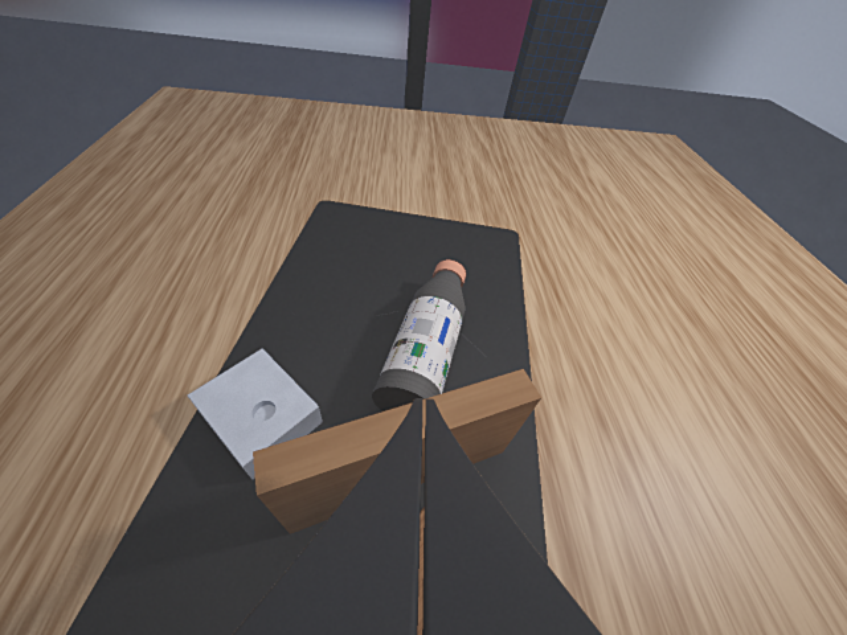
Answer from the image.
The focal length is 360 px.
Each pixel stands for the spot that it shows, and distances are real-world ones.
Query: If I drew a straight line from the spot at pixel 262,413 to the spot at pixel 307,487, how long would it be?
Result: 9.4 centimeters
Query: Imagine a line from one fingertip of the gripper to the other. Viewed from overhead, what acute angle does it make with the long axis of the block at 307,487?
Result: 22°
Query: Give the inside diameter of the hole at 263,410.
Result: 1.5 centimeters
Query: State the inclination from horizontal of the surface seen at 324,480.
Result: 90°
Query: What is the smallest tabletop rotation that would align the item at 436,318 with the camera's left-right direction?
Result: 74°
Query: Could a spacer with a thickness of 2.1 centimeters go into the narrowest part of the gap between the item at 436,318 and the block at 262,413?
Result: yes
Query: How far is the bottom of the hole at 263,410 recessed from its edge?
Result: 0.7 centimeters
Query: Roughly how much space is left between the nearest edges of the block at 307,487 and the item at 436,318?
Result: 1.3 centimeters
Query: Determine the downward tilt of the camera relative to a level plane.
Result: 49°
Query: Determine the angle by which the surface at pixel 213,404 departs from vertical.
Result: 90°
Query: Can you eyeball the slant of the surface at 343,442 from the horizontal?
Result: 0°
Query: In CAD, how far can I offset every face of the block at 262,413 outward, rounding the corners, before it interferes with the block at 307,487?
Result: 2.5 centimeters
